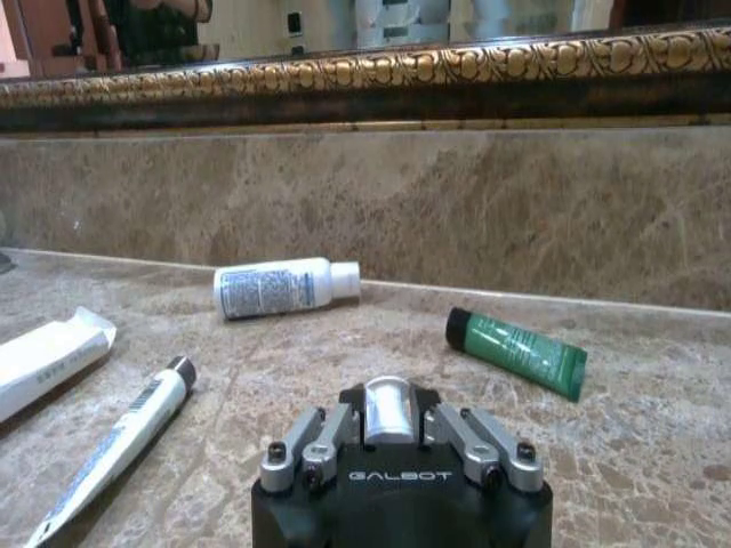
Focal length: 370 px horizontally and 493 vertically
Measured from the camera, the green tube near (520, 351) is 0.27 m away.
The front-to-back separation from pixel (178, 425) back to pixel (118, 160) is 0.22 m.
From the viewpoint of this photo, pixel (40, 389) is 0.27 m away.
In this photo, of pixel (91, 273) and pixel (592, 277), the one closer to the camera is pixel (592, 277).
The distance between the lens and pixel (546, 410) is 0.25 m.
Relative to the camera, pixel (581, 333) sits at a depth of 0.32 m.
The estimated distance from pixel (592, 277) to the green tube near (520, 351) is 0.14 m.
